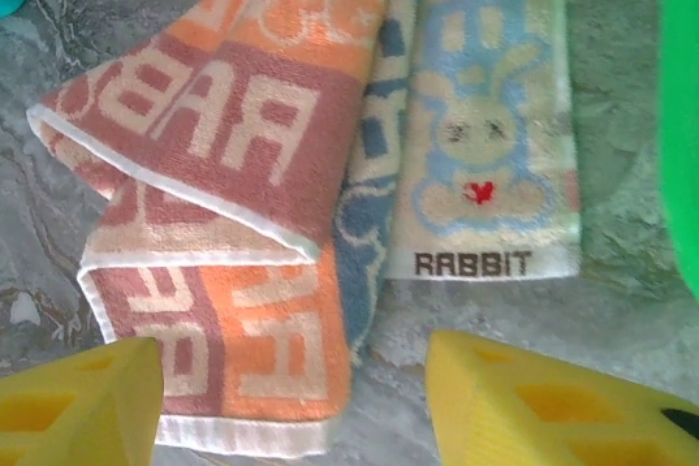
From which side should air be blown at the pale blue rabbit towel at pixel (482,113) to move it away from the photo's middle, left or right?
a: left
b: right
a
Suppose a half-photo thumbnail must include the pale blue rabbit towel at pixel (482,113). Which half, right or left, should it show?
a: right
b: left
a
